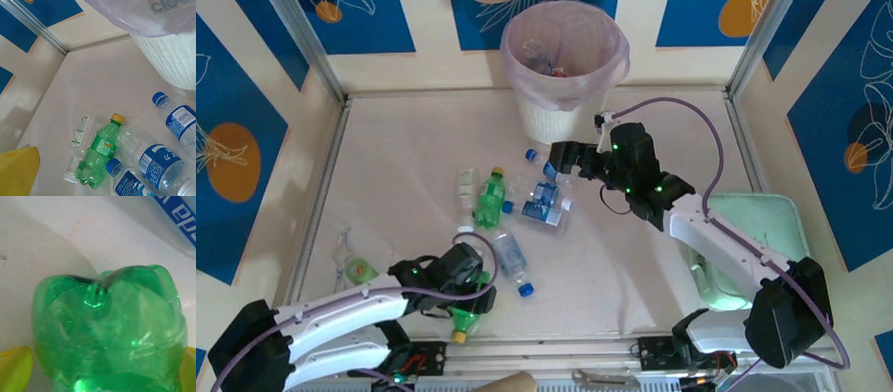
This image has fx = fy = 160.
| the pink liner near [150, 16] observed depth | 164mm |
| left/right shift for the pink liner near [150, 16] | right 32mm |
